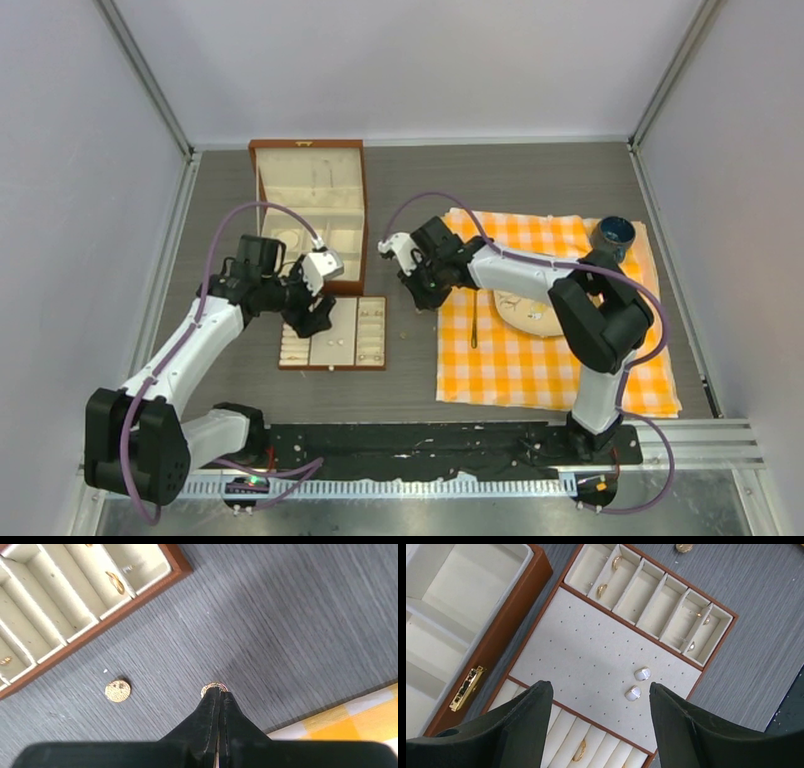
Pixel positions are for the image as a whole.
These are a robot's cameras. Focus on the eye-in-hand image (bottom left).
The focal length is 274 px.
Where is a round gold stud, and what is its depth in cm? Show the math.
Position in the image: (117, 691)
Endpoints: (105, 696), (130, 684)
Size in the image = sqrt((130 - 105)^2 + (696 - 684)^2) = 28 px
Actual size: about 1.7 cm
Distance = focal length * actual size / size in the image = 274 * 1.7 / 28 = 16.6 cm
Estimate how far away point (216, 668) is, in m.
0.167
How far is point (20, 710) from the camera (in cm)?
19.5
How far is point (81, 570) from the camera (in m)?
0.152
